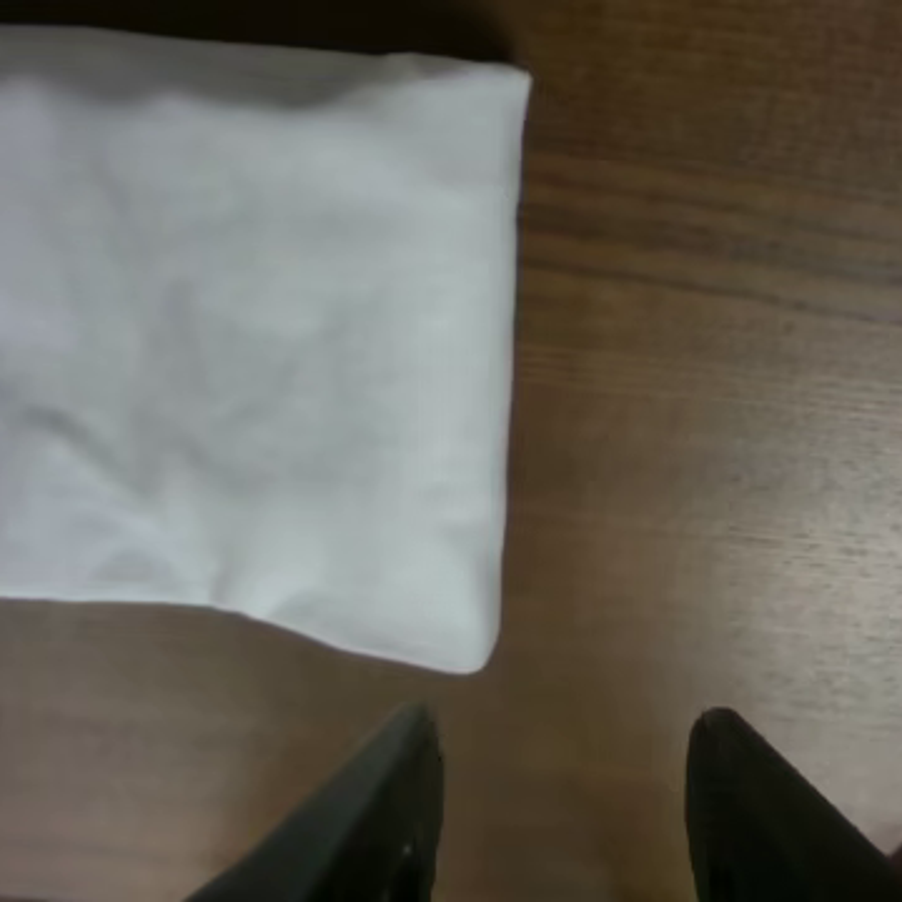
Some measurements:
Is it a move to the right to line the TCP up with the cloth at pixel (x=144, y=246)? Answer yes or no. no
Is the cloth at pixel (x=144, y=246) higher or lower than the gripper's aim point in the wrist camera, and by what distance? No need to be exact. Spell it out. up: thirty-three millimetres
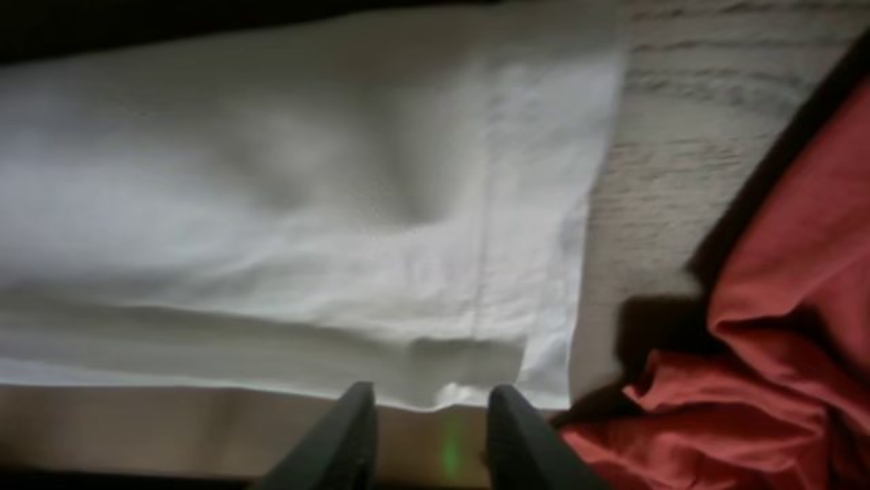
Is it a move to the right to line the TCP up with the red-orange garment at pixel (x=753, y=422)? Answer yes or no. yes
Is the red-orange garment higher or lower than the gripper's aim point in the wrist camera, and by what distance? No need to be exact. Spell it out. down: fifty millimetres
